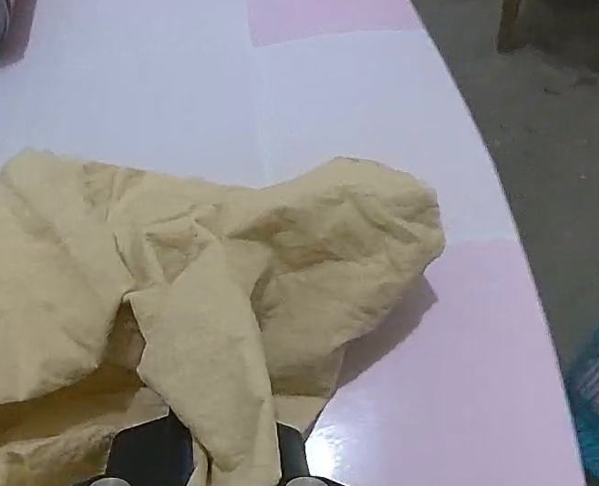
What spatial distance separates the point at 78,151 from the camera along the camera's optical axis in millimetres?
176

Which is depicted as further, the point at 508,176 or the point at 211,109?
the point at 508,176

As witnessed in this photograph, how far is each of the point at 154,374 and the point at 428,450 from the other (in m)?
0.069

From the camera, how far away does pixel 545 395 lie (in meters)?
0.124

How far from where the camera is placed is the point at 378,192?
115 millimetres

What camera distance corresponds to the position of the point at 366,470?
118 millimetres

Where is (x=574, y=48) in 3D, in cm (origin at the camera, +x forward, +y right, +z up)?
(88.7, 51.3, 34.7)

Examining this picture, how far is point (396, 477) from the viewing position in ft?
0.383

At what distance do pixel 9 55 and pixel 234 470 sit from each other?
21.3 centimetres

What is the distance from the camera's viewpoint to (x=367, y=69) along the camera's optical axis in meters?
0.187

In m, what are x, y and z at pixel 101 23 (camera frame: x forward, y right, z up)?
(0.216, -0.082, 0.095)

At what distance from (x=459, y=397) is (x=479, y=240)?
0.045 meters

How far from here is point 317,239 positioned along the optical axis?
0.113m

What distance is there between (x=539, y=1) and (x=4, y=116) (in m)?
1.067

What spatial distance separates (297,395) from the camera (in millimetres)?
122

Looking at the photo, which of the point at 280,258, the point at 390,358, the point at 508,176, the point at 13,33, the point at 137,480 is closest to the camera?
the point at 137,480

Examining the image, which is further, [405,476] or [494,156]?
[494,156]
